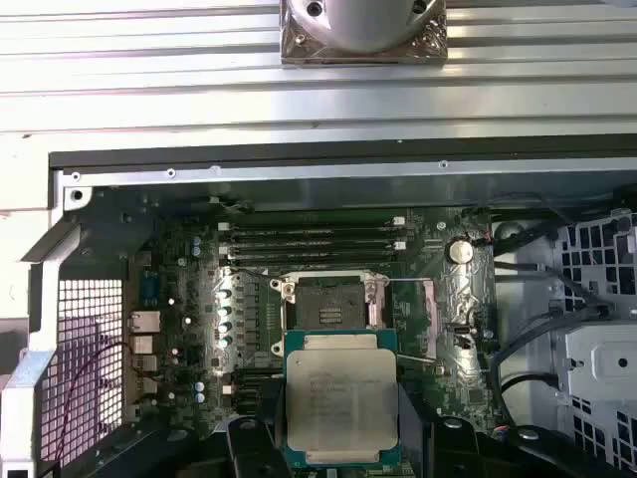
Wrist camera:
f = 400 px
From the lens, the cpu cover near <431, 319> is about 13 in away.
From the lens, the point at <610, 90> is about 14 in away.
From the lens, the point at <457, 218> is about 14 in away.
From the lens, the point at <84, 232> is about 9 in away.
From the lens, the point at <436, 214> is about 14 in away.
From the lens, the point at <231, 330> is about 13 in away.
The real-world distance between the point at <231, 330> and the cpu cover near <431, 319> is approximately 7 in.
